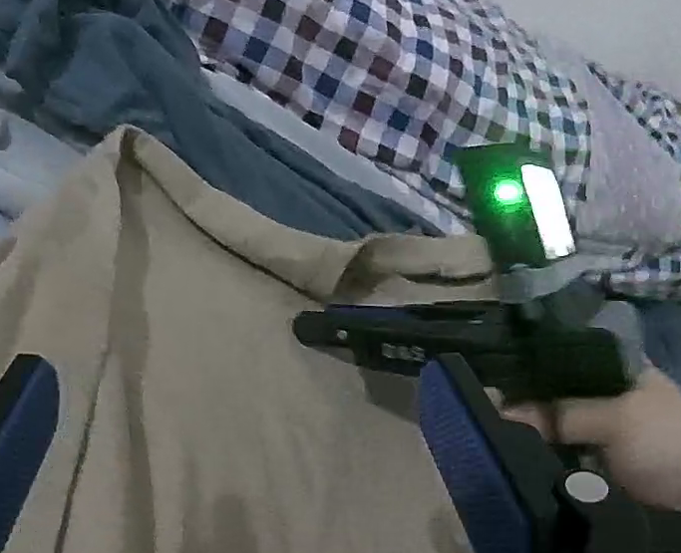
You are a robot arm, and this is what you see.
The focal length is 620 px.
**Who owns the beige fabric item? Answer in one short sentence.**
I can't tell from the photo who owns it.

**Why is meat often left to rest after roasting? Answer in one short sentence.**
Resting helps the meat keep more of its juices when it is cut.

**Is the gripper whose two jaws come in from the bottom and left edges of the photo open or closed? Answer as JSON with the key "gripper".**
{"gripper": "open"}

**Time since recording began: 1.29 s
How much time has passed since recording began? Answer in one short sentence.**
1.29 s have passed since recording began.

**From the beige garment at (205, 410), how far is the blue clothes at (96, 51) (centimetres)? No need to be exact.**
approx 24 centimeters

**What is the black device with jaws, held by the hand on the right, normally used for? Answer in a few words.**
gripping and picking things up

